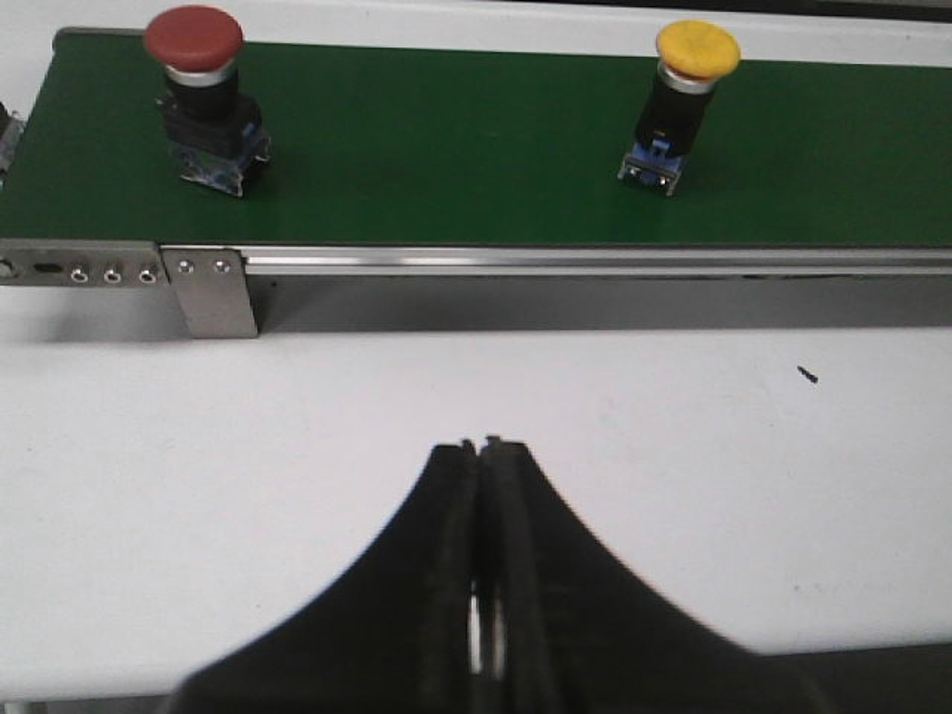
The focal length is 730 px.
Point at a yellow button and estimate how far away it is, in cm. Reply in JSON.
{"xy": [695, 48], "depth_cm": 31.9}
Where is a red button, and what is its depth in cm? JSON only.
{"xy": [194, 37], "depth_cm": 28.6}
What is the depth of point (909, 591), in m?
0.340
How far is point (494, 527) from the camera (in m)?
0.097
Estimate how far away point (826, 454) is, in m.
0.378
